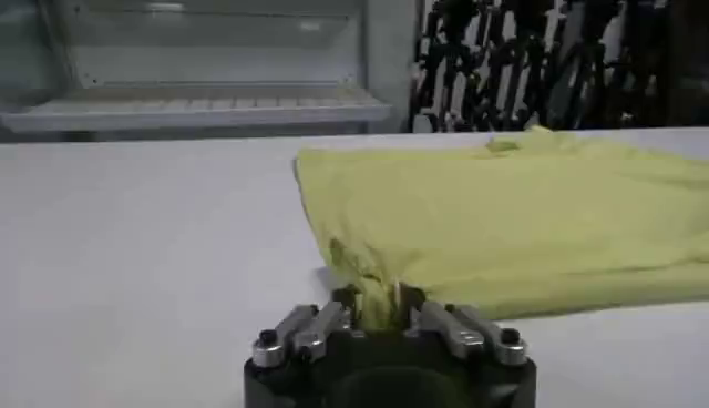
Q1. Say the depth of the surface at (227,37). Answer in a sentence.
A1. The z-distance from the camera to the surface at (227,37) is 117.7 cm.

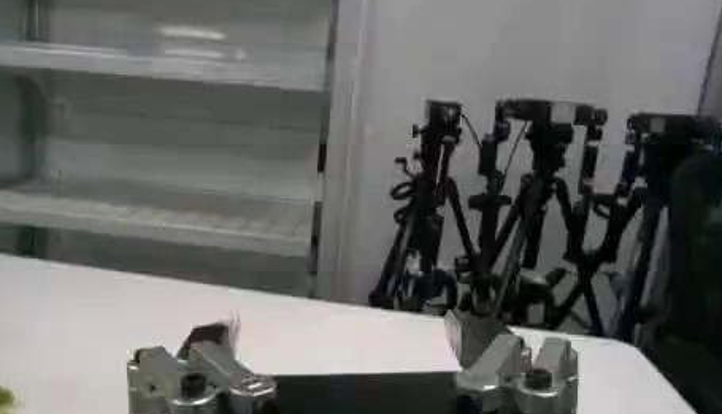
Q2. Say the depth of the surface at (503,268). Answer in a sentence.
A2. The z-distance from the camera to the surface at (503,268) is 127.1 cm.

